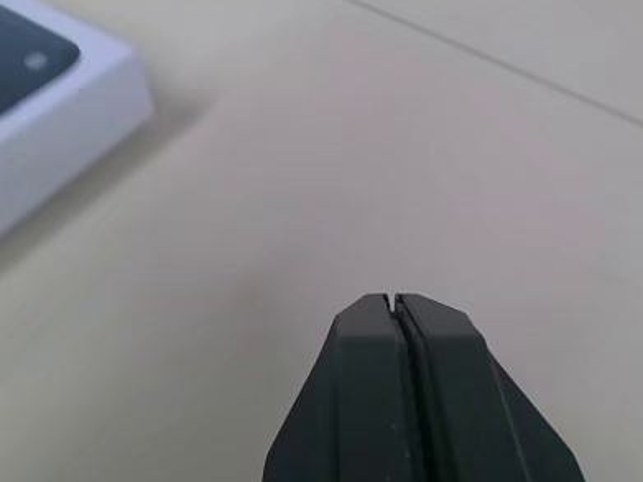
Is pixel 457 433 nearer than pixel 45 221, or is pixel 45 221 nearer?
pixel 457 433

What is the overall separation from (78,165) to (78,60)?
3.1cm

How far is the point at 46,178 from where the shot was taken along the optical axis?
18.8 cm

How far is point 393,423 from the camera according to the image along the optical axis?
64 millimetres

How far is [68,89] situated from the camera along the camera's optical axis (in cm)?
18.8

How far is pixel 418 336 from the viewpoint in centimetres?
7.6

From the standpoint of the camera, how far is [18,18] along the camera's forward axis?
20.8 centimetres

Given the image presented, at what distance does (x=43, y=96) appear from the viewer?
0.186 m

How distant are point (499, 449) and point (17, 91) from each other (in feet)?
0.572

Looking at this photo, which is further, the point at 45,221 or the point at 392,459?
the point at 45,221

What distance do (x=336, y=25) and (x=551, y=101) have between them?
85 millimetres

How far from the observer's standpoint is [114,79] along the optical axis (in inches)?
7.79

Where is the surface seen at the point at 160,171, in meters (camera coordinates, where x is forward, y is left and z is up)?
(0.197, 0.048, 0.021)

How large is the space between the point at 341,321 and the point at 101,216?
0.124 m

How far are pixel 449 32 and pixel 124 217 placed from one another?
0.465 feet

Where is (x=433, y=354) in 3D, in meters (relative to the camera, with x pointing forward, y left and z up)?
(0.072, -0.013, -0.013)

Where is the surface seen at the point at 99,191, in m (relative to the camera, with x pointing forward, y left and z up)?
(0.192, 0.065, 0.014)

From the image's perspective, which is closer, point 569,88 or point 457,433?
point 457,433

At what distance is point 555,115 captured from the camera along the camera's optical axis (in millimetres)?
218

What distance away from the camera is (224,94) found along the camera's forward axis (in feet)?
0.727
